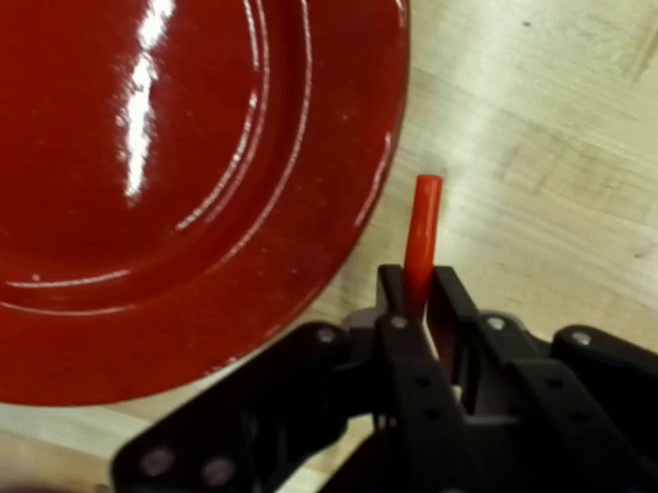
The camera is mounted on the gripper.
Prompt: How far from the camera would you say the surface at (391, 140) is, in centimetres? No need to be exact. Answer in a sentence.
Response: The distance from the camera to the surface at (391, 140) is 17 centimetres.

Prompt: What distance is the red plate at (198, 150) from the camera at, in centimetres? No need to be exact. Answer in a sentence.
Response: In this image, the depth of the red plate at (198, 150) is roughly 19 centimetres.

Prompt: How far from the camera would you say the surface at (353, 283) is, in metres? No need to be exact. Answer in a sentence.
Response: The estimated depth of the surface at (353, 283) from the camera is 0.21 metres.

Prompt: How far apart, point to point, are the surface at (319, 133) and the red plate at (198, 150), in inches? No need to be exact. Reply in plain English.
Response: Straight-line distance, the surface at (319, 133) to the red plate at (198, 150): 2 inches.

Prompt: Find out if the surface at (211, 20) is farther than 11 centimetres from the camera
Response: yes

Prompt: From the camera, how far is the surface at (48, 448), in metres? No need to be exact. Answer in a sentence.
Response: The surface at (48, 448) lies at roughly 0.24 metres from the camera.

